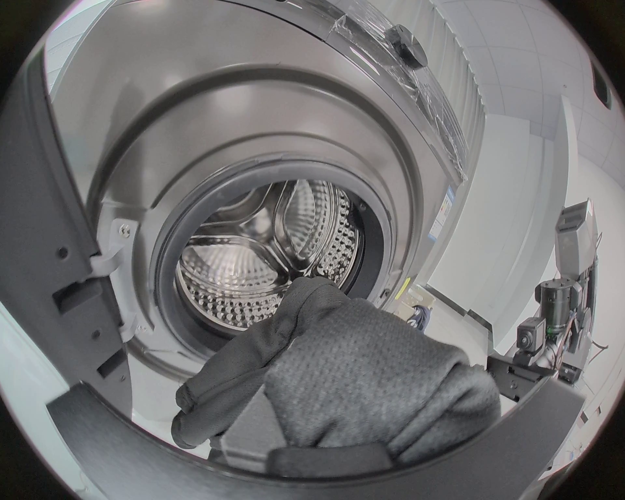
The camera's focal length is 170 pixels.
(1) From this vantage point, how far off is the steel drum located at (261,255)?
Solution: about 18.8 in
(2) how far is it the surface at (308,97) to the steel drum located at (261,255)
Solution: about 16.5 in
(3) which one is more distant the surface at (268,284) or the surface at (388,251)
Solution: the surface at (268,284)
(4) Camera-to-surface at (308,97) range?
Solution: about 4.3 in
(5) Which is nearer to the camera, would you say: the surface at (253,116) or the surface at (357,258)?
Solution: the surface at (253,116)
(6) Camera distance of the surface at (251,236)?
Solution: about 17.1 in
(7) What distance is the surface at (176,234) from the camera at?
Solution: about 4.3 in
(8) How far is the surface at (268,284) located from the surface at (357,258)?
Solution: about 13.3 in
